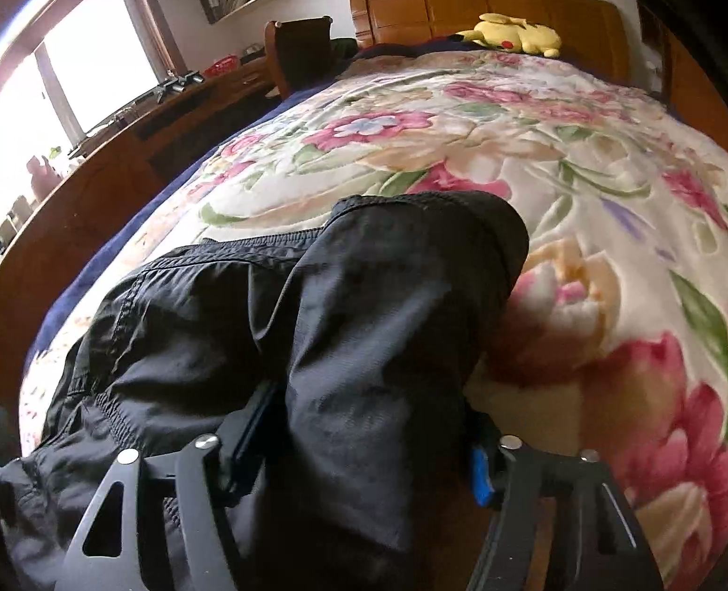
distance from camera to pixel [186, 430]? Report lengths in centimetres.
12.4 cm
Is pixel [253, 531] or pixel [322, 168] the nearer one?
pixel [253, 531]
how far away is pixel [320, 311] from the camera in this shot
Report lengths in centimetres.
10.6 cm
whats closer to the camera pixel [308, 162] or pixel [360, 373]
pixel [360, 373]
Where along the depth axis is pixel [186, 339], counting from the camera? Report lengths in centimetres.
15.4 cm
